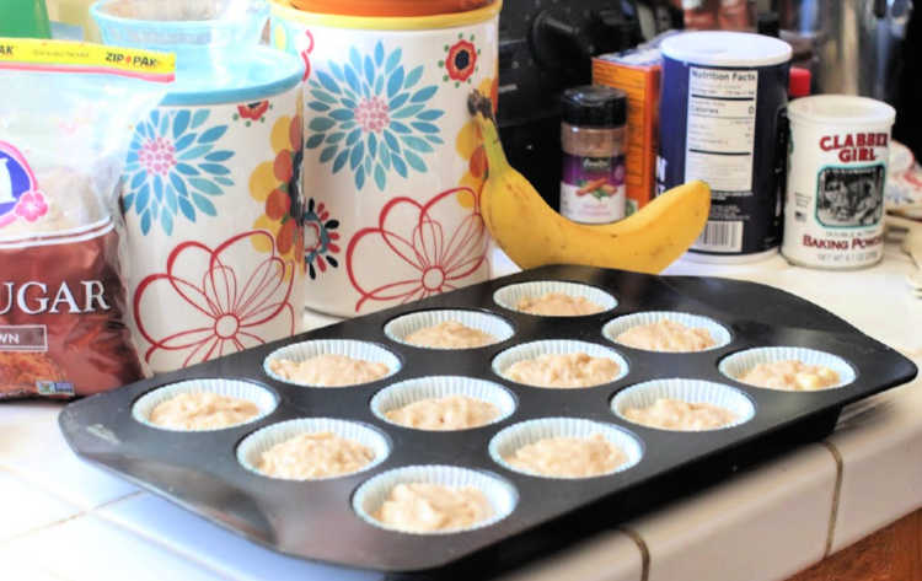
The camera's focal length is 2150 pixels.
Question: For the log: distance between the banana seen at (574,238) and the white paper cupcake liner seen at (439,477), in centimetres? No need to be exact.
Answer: 27 centimetres

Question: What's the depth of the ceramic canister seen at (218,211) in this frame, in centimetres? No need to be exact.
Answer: 108 centimetres

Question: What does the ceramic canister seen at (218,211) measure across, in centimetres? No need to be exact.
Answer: 9 centimetres

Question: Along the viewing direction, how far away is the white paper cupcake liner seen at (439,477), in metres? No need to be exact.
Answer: 0.97 metres

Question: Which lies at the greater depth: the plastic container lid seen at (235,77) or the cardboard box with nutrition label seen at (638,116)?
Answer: the cardboard box with nutrition label

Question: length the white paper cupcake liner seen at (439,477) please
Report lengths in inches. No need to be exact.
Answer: 3 inches

